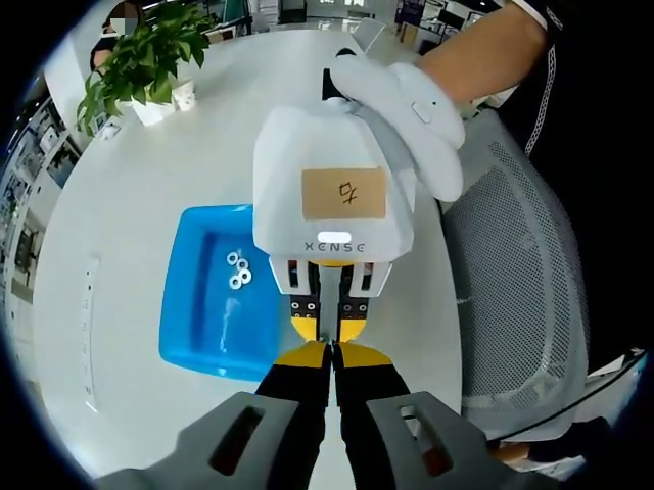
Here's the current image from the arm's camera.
**which is deeper the surface at (x=215, y=392) or the surface at (x=157, y=217)**
The surface at (x=157, y=217)

**which is deeper the container at (x=195, y=307) or the surface at (x=218, y=103)**
The surface at (x=218, y=103)

**which is deeper the surface at (x=504, y=266) or the surface at (x=282, y=243)**
The surface at (x=504, y=266)

**which is deeper the surface at (x=189, y=346) or the surface at (x=280, y=90)**
The surface at (x=280, y=90)

